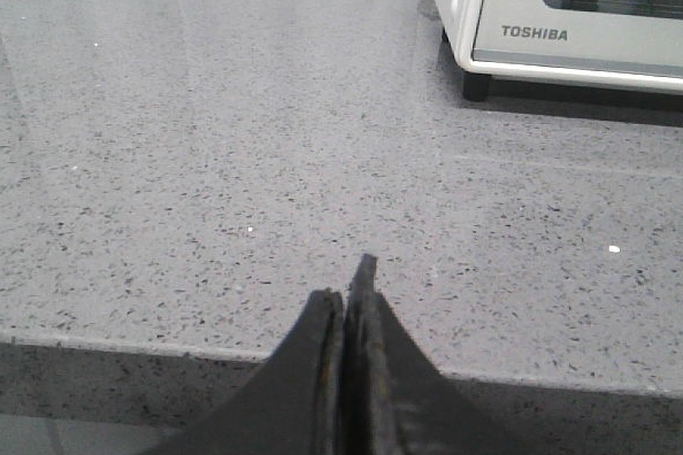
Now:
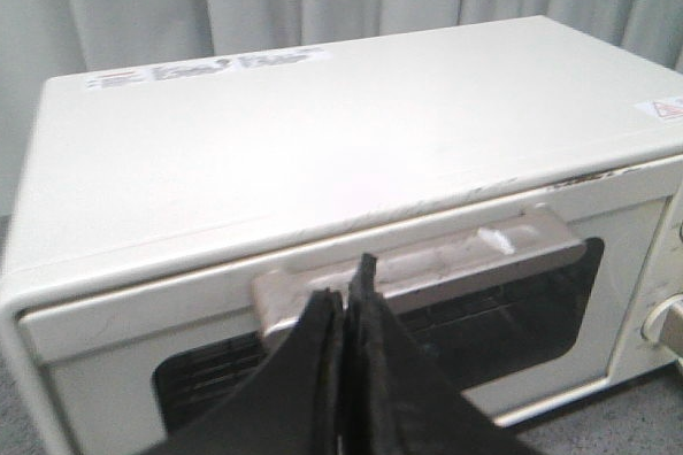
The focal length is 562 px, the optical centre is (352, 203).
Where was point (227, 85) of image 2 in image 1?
out of view
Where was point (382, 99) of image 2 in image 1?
out of view
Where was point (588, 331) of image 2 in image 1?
out of view
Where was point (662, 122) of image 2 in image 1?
out of view
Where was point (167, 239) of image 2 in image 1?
out of view
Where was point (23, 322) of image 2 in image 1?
out of view
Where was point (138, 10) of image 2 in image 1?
out of view
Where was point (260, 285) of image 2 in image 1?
out of view
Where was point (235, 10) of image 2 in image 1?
out of view
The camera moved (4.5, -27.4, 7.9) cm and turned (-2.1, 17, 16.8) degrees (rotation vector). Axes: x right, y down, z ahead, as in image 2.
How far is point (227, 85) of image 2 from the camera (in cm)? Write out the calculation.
Same point in image 1: out of view, so can't triangulate
Depth by eye ≈ 33.3 cm
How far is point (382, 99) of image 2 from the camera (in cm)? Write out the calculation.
Same point in image 1: out of view, so can't triangulate
Depth by eye ≈ 31.2 cm
